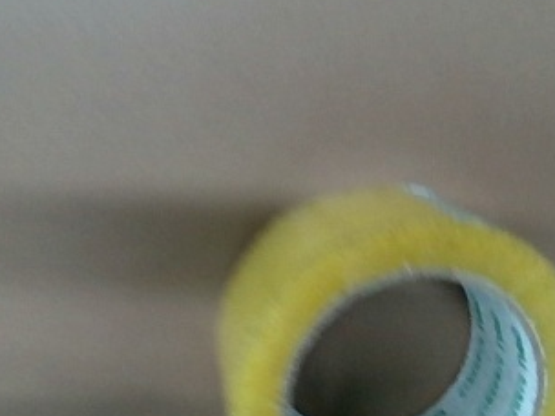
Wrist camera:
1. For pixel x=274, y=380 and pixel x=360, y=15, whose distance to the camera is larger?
Pixel x=360, y=15
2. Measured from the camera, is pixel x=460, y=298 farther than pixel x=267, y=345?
Yes
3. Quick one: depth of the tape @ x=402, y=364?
~24.2cm
